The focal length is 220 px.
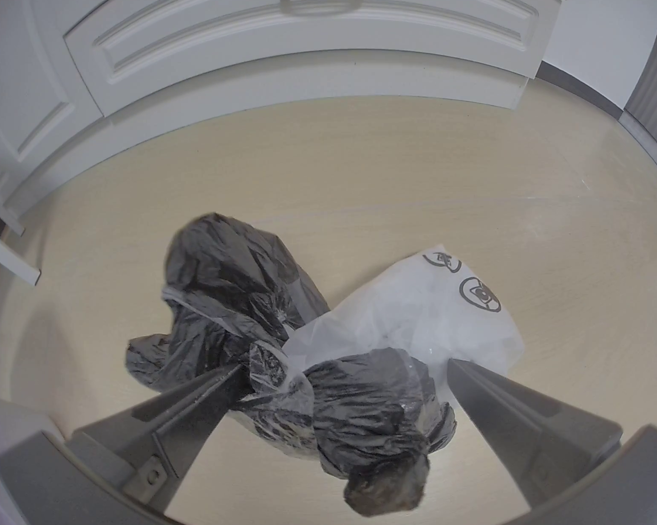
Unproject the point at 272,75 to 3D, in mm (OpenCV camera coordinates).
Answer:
(-89, -283, 268)

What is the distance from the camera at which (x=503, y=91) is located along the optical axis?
0.906ft

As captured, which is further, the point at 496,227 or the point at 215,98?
the point at 215,98

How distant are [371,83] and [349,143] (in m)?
0.160

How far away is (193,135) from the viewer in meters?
0.293

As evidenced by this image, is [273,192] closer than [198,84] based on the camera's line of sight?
Yes

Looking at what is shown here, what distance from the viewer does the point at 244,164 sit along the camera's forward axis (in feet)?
0.778

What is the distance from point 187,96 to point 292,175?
0.266 metres

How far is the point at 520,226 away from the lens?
0.174m

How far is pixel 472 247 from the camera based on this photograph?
16.7cm

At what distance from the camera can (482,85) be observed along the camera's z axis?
0.896ft

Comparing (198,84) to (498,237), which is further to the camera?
(198,84)

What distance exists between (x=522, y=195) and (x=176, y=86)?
1.677 ft

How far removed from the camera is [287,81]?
27.9cm

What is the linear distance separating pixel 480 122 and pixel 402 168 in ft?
0.724

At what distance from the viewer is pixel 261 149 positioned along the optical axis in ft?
0.819

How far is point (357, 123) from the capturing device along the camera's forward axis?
0.267m

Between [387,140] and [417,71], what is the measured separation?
173 millimetres

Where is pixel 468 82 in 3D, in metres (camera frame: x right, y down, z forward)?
(0.244, -0.319, 0.274)

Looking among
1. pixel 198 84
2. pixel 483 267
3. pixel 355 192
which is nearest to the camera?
pixel 483 267

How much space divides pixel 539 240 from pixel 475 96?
0.322m

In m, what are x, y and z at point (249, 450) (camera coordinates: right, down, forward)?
(-0.051, 0.118, 0.109)

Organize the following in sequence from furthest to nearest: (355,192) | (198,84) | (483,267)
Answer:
1. (198,84)
2. (355,192)
3. (483,267)
